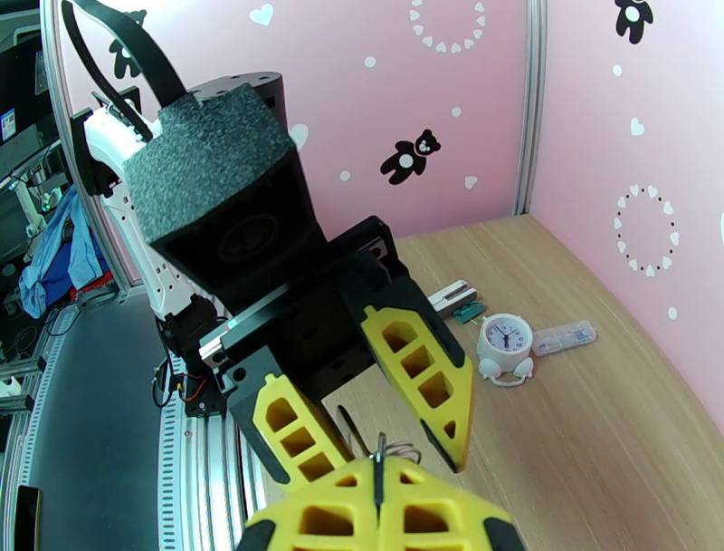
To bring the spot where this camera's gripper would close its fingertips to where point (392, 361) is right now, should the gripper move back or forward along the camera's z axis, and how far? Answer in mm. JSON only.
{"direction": "forward", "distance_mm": 43}

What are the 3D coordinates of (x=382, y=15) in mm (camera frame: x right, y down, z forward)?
(12, -538, 615)

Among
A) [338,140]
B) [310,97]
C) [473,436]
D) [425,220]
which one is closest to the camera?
[473,436]

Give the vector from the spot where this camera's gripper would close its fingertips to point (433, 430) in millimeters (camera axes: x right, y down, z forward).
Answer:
(17, 1, 33)

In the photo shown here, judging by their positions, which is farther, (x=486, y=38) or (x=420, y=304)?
(x=486, y=38)

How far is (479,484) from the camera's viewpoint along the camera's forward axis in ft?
1.37

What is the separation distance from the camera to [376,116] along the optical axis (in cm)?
74.3

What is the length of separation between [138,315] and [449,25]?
90.2cm

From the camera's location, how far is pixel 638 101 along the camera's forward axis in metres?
0.49

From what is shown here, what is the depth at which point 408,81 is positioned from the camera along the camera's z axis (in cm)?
71.4

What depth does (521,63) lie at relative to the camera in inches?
29.16

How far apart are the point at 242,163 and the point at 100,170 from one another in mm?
410

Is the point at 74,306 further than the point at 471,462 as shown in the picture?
Yes

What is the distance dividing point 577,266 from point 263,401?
776mm

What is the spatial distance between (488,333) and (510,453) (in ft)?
0.64

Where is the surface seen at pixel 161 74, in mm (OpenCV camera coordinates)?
(-61, -60, 81)

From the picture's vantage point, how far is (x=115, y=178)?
36.1 centimetres

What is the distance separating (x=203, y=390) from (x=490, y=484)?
1.435 ft

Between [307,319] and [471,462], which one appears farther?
[471,462]

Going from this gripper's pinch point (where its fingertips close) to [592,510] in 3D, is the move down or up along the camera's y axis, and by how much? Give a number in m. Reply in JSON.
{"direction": "down", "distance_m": 0.241}

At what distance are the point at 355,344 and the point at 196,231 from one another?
11.0 cm

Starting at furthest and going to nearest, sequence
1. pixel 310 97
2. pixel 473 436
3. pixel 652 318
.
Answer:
1. pixel 310 97
2. pixel 652 318
3. pixel 473 436

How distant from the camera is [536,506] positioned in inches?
14.97

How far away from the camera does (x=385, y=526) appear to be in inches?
2.43

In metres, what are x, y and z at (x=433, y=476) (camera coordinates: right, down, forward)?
(0.013, 0.044, 0.079)

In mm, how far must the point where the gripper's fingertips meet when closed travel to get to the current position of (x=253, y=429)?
60

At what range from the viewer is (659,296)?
549 millimetres
